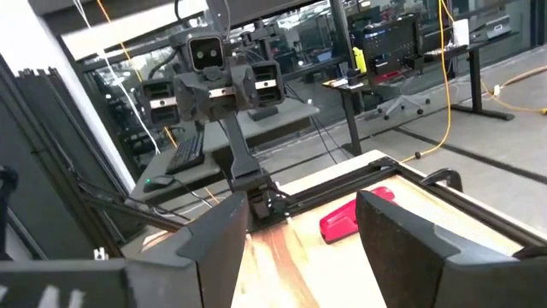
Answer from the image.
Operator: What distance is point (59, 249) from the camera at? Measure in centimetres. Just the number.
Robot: 243.7
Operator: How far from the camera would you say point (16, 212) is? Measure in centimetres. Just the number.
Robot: 225.7
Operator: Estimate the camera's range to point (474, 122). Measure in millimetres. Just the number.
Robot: 2729
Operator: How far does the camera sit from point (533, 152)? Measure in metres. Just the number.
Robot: 2.009
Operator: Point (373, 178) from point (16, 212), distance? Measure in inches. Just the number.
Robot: 113.7
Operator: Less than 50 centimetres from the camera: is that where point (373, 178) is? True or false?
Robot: false
